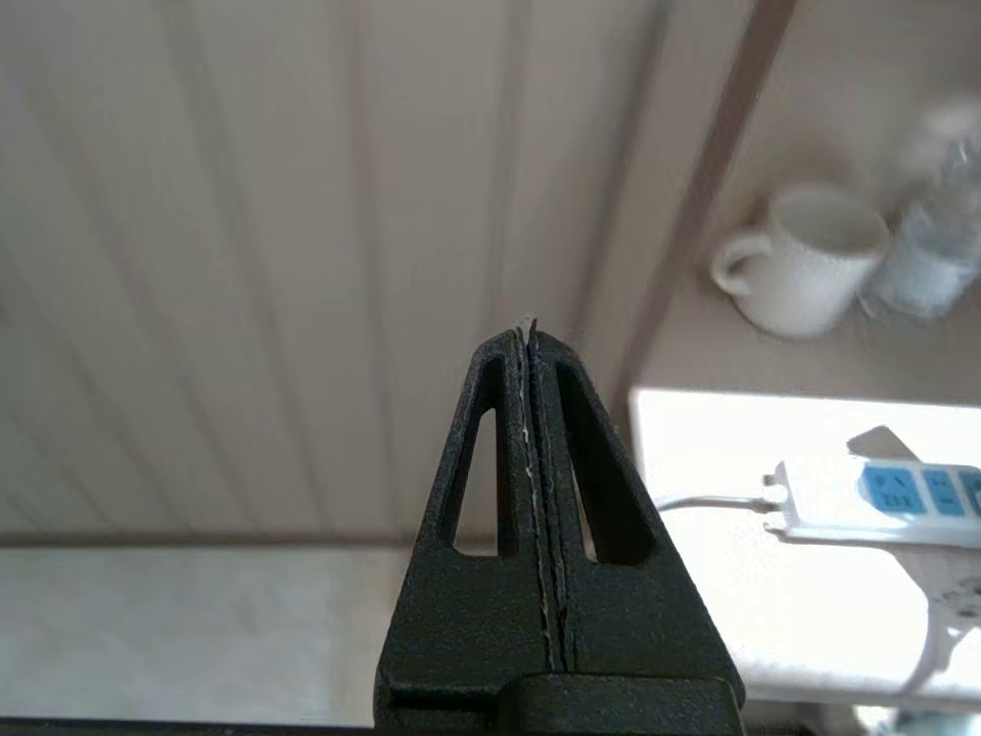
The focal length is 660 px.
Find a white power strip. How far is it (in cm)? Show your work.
Position in the image: (906, 502)
Edge pixels: (903, 542), (907, 461)
Apparent size = √((907 − 903)² + (542 − 461)²) = 81 px
True size ≈ 5.7 cm
Distance = focal length × true size / apparent size = 660 × 5.7 / 81 = 46.4 cm
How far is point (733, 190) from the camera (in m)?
0.56
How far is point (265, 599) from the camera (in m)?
1.13
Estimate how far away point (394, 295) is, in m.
0.70
